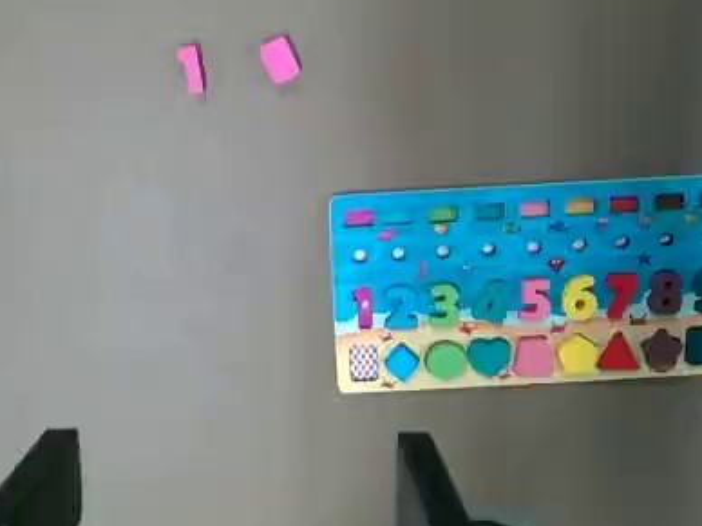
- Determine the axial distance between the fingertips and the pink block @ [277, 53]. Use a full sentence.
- The forward distance from the fingertips along the tool axis to the pink block @ [277, 53] is 422 mm.
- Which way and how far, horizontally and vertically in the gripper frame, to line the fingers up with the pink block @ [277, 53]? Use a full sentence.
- Aligning the claw with the pink block @ [277, 53] in the gripper frame takes 1 mm right and 136 mm up.
